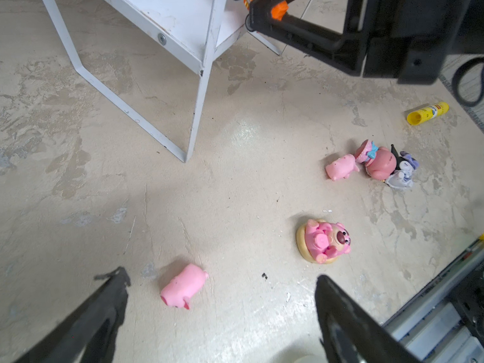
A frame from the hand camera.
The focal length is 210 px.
1. If the gripper moves 10 cm in the direction it points, is it still short of the pink pig located at (184, 285), or not? Write 1 for yes and 0 for no.
0
2. The distance from the gripper fingertips to the pink bear located at (324, 241) is what? No need to be exact.
Around 21 cm.
3. Estimate how far the pink pig located at (184, 285) sits to the left or right of the gripper tips. No need to be exact.
Left by 4 cm.
